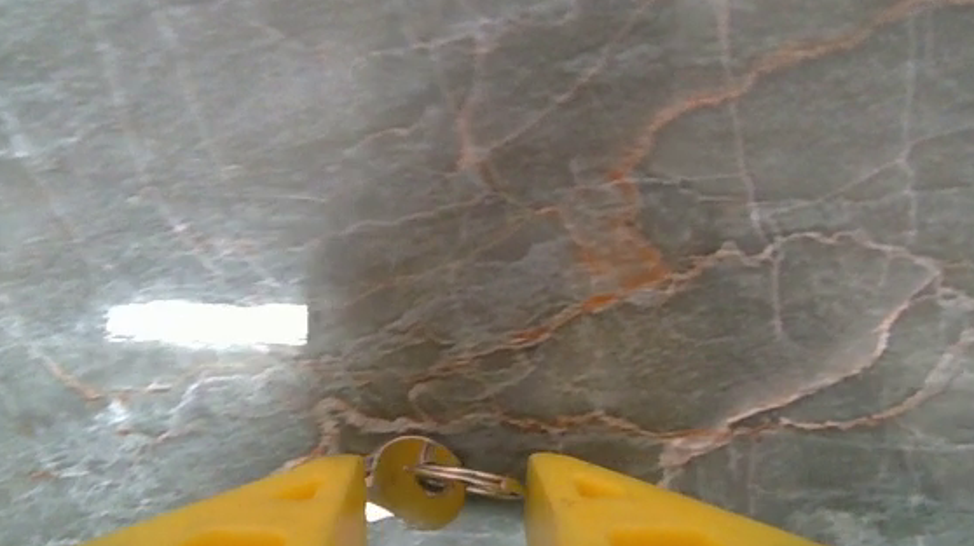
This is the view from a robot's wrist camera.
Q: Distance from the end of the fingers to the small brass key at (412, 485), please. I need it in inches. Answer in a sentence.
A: The Euclidean distance from the gripper fingertips to the small brass key at (412, 485) is 0.3 in.
